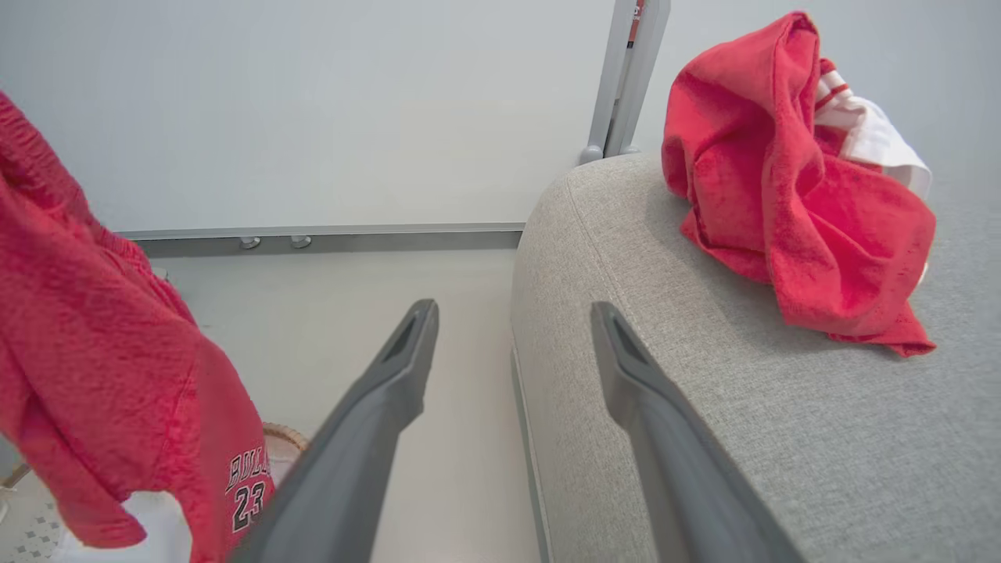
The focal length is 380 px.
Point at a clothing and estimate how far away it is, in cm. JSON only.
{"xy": [769, 213], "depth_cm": 18.7}
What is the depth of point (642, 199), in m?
0.329
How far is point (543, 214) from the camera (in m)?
0.398
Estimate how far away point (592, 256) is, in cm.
31.1
